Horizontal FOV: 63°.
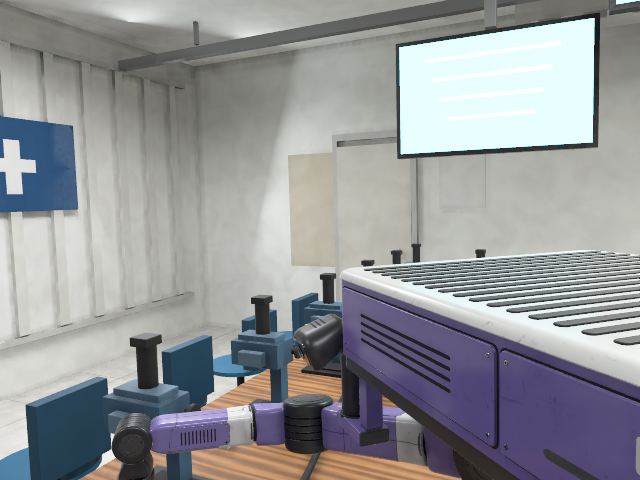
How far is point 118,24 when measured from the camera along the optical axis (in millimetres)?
5394

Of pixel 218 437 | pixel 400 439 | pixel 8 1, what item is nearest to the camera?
pixel 400 439

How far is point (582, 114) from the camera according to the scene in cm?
314.5

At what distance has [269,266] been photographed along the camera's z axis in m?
6.901

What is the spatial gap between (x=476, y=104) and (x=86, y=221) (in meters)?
4.169

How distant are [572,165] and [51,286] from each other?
533.1cm

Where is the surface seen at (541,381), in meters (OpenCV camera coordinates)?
(0.166, 0.106, 0.394)

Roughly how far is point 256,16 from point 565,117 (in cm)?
332.8

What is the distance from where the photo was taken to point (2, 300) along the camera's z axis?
15.625ft

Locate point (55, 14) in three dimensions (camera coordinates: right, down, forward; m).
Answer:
(-2.545, -2.170, 5.064)

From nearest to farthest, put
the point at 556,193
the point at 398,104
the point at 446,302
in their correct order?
the point at 446,302, the point at 398,104, the point at 556,193

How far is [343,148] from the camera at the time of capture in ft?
20.445

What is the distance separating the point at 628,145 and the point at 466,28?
201.9cm

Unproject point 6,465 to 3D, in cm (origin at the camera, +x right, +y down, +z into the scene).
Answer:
(-132.6, 95.4, 222.6)

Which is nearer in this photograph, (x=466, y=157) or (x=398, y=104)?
(x=398, y=104)

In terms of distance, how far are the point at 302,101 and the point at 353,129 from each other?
775mm

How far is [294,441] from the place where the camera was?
101.4 cm

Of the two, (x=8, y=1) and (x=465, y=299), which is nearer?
(x=465, y=299)

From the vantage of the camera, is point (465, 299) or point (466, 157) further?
point (466, 157)

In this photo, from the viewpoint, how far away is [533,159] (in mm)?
5428

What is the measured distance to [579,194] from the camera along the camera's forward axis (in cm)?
527.3

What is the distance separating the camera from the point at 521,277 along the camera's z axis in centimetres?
64.5

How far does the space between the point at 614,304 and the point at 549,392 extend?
145 millimetres
